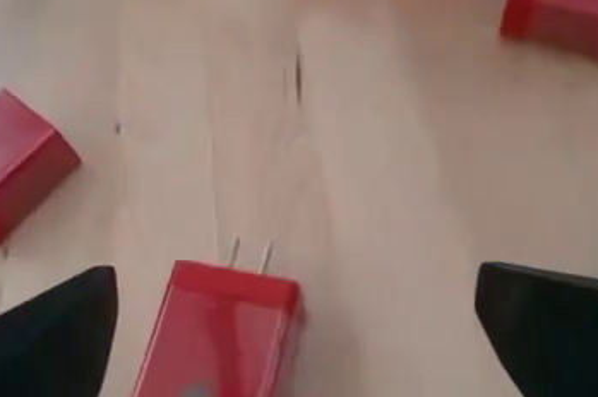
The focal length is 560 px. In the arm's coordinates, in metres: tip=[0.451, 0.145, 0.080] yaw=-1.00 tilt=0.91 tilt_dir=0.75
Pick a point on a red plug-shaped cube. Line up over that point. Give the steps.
Red plug-shaped cube: at (216, 353)
Where the gripper would land: (346, 389)
Error right in the image ≈ -0.038 m
Error up in the image ≈ 0.007 m
Image right, in the arm's axes = (cos(yaw), sin(yaw)) = (cos(-1.00), sin(-1.00)) = (0.540, -0.841)
Image up, in the arm's axes = (-sin(yaw), cos(yaw)) = (0.841, 0.540)
Move = error right × image right + error up × image up = -0.038 × (0.540, -0.841) + 0.007 × (0.841, 0.540) = (-0.015, 0.036) m
Goal = tip + move = (0.451, 0.145) + (-0.015, 0.036) = (0.436, 0.181) m
Distance to move = √((-0.015)² + 0.036²) = 0.039 m
Lined up already (within 0.02 m)? 0.039 ≥ 0.02, so no
